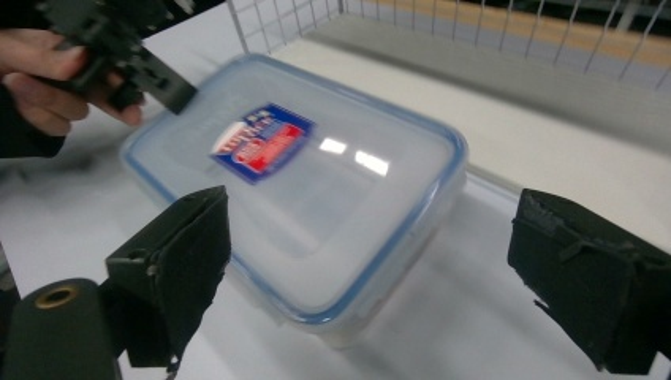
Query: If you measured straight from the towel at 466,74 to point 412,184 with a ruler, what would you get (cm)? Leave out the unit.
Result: can't see any towel
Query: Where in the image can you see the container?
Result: 317,198
